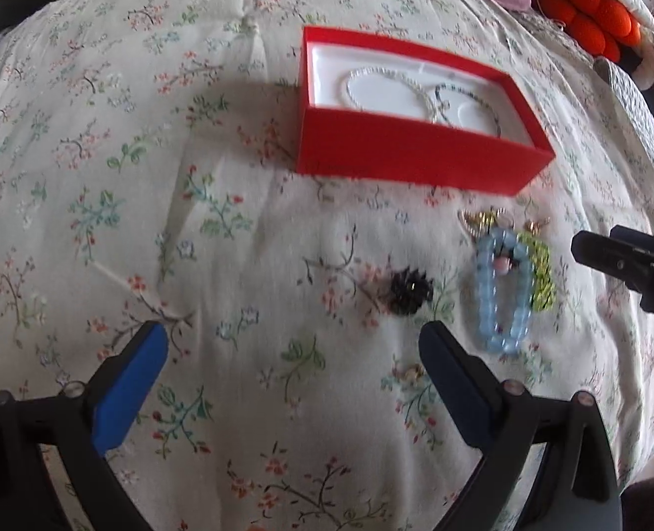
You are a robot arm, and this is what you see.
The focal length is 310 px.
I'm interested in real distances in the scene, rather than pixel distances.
| dist pixel [280, 99] to pixel [264, 318] | 159 millimetres. |
| distance from camera to pixel [433, 364] | 102 millimetres. |
| depth excess of pixel [280, 99] over pixel [184, 460] | 88 millimetres. |
| pixel [264, 318] z distance from camera | 146 millimetres. |
| larger camera distance pixel [343, 161] or pixel [145, 25] | Pixel [145, 25]. |
| pixel [370, 338] distance from lens | 153 millimetres. |
